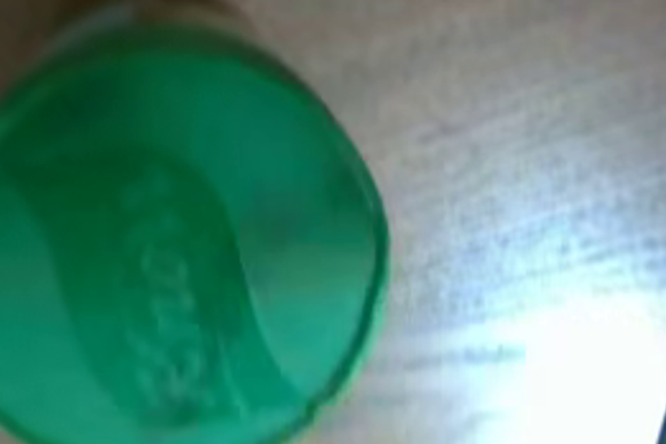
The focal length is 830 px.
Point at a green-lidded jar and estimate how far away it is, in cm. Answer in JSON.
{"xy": [156, 269], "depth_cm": 11.4}
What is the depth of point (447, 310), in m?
0.215
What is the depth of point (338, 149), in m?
0.114
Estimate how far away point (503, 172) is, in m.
0.208
